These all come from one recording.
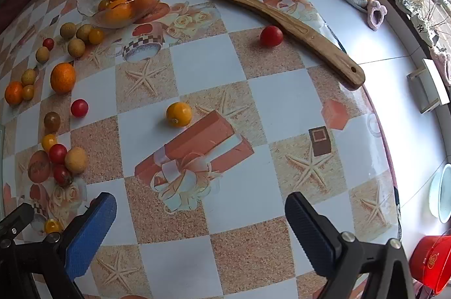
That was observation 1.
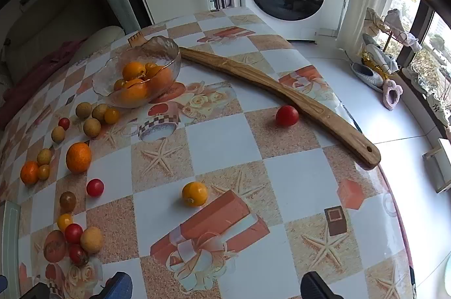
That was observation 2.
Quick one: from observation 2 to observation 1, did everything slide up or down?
up
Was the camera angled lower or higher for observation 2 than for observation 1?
higher
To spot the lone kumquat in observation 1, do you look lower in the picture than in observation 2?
no
